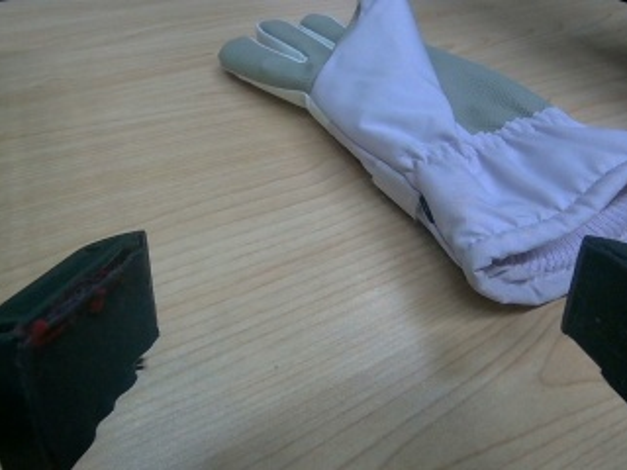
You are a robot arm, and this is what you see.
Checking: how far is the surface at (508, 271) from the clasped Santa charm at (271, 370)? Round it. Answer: I don't see a clasped Santa charm.
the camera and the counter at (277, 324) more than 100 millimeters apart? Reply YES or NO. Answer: YES
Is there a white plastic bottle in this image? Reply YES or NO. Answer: NO
